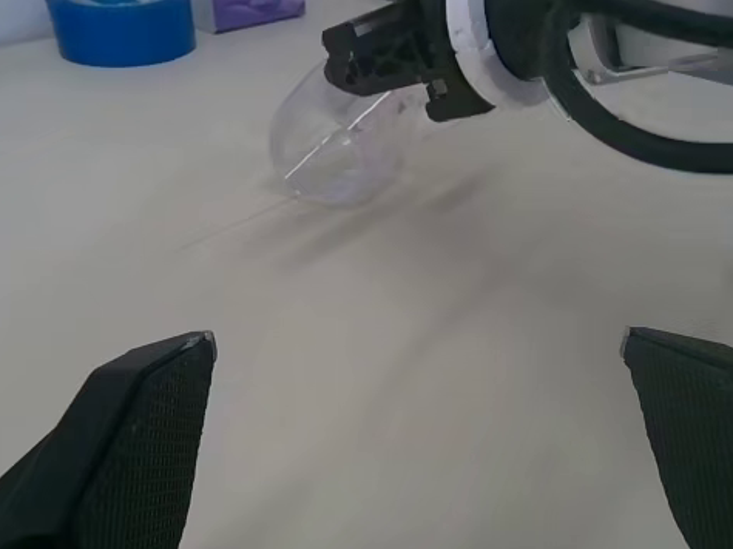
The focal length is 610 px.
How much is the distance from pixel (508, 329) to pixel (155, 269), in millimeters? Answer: 162 mm
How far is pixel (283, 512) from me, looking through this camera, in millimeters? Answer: 183 mm
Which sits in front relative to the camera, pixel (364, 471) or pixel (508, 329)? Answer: Pixel (364, 471)
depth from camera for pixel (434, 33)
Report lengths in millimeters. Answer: 218 mm
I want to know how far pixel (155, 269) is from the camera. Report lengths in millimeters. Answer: 283 mm
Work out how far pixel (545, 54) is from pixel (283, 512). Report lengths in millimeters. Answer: 154 mm
